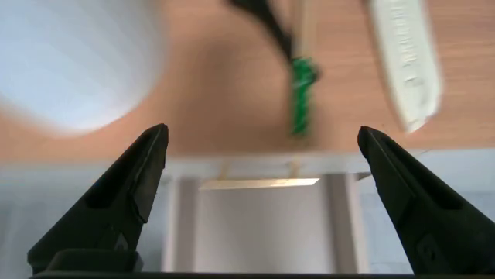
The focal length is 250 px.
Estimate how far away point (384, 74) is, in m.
0.23
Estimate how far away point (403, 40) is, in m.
0.24
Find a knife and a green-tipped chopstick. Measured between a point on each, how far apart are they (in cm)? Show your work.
Knife: pixel (406, 62), depth ≈ 23.5 cm
Green-tipped chopstick: pixel (302, 105), depth ≈ 23.1 cm
Offset across the image ≈ 10.7 cm
Depth offset = 23.5 - 23.1 = 0.4 cm
Distance = √(offset across the image² + depth offset²) = √(10.7² + 0.4²) = 10.7 cm
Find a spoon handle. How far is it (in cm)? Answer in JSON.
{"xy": [269, 25], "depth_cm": 26.4}
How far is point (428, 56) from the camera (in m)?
0.24
